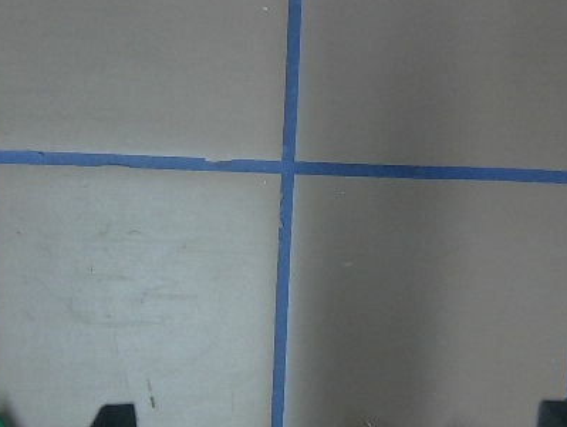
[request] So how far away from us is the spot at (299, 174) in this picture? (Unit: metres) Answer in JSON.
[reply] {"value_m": 0.509}
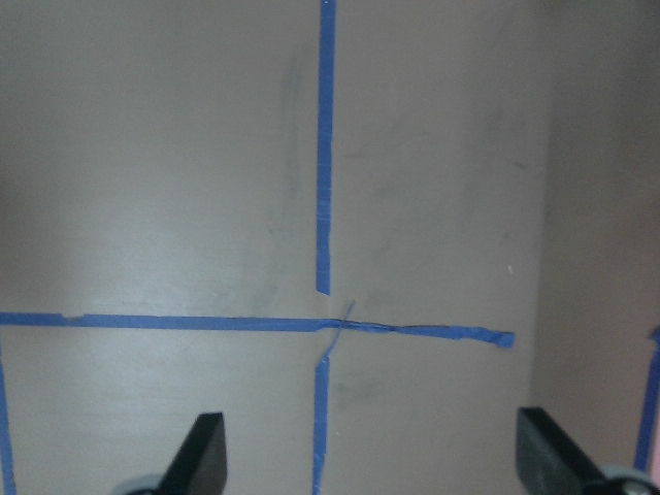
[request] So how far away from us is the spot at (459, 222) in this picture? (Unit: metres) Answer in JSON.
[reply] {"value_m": 0.323}
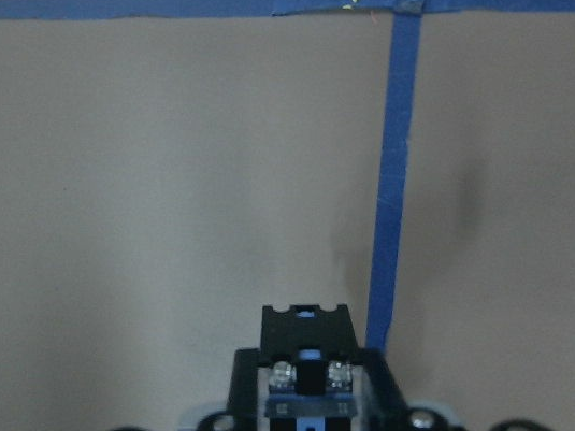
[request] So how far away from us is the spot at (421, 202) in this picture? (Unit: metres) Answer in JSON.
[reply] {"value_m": 0.192}
